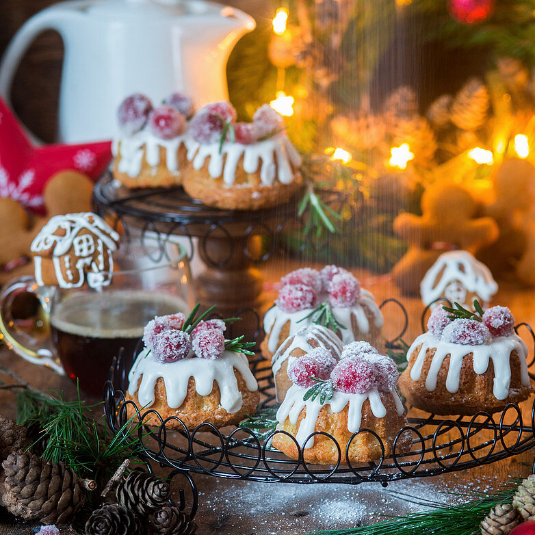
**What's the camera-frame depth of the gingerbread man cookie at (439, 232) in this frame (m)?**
approx. 0.888 m

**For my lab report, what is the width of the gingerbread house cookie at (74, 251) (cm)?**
approx. 5.2 cm

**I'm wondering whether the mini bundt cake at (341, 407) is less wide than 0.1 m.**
yes

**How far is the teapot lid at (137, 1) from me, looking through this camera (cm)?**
approx. 94.8 cm

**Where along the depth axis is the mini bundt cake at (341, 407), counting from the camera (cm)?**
approx. 59.9 cm

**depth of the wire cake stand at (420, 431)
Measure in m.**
approx. 0.675 m

